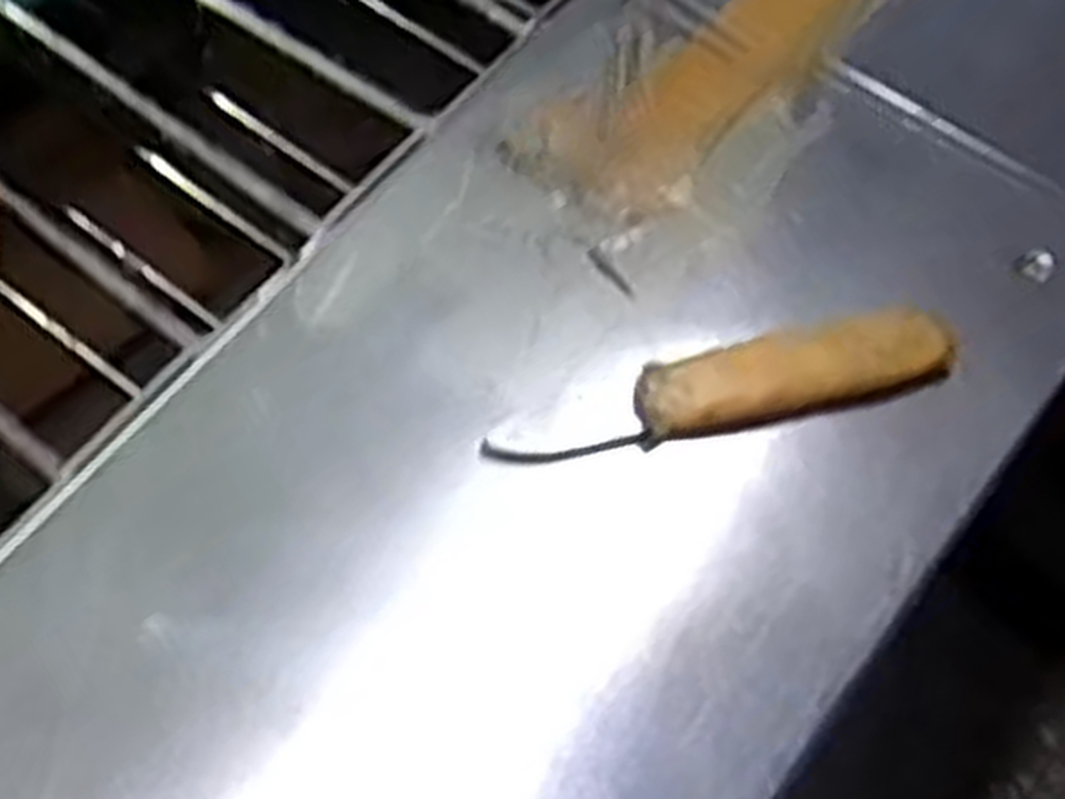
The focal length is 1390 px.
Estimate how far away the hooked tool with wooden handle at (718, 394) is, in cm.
47.0
